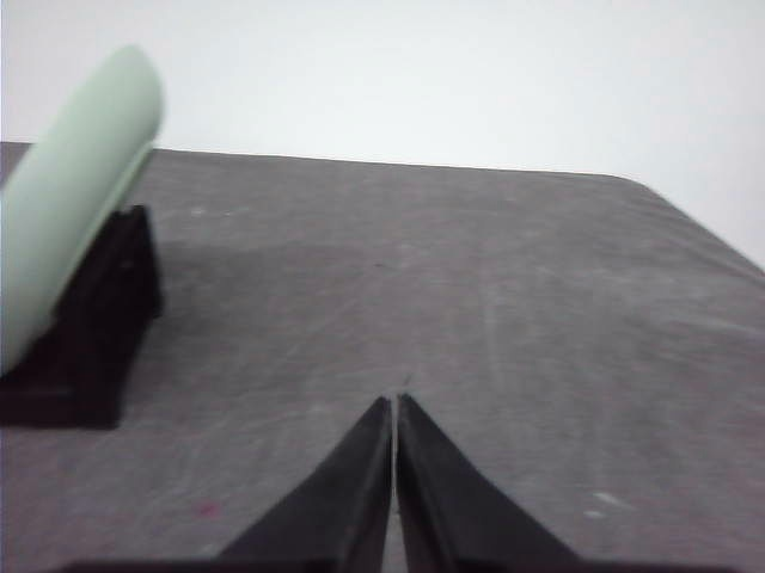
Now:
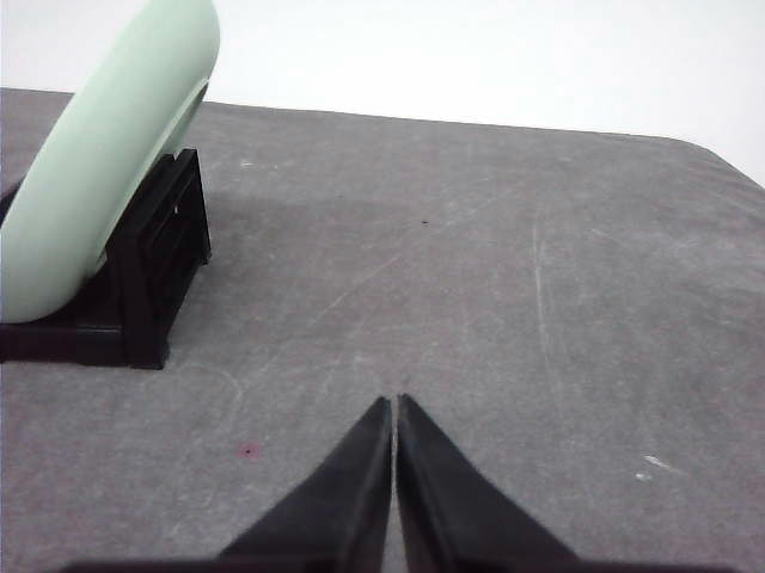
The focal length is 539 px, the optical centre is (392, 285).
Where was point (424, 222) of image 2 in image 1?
[378, 265]
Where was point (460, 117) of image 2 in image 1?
[412, 160]
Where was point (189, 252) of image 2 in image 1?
[140, 307]
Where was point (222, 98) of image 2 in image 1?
[175, 145]
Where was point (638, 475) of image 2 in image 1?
[590, 513]
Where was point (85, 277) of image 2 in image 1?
[33, 341]
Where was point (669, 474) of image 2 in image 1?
[619, 509]
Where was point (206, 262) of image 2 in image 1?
[158, 315]
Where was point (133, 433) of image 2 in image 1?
[84, 500]
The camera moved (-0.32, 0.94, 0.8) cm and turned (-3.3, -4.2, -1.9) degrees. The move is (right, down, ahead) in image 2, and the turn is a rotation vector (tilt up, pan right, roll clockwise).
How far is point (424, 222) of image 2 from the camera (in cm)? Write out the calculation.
In image 1: (378, 265)
Lens distortion: small
Without the rotation = (378, 265) rotated by (3.3, 4.2, 1.9) degrees = (419, 234)
Shift in y = 234 − 222 = 12 px
Pixels from centre = 234 − 285 = -51 px
Depth = (focal length × move down − pixels from centre × move ahead) ÷ shift = (539 × 0.94 − (-51) × 0.8) ÷ 12 = (506.66 − (-40.8)) ÷ 12 = 547.46 ÷ 12 = 45.6 cm
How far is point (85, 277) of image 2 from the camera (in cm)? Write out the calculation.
In image 1: (33, 341)
Lens distortion: small
Without the rotation = (33, 341) rotated by (3.3, 4.2, 1.9) degrees = (88, 297)
Shift in y = 297 − 277 = 20 px
Pixels from centre = 297 − 285 = 12 px
Depth = (focal length × move down − pixels from centre × move ahead) ÷ shift = (539 × 0.94 − 12 × 0.8) ÷ 20 = (506.66 − 9.6) ÷ 20 = 497.06 ÷ 20 = 24.9 cm
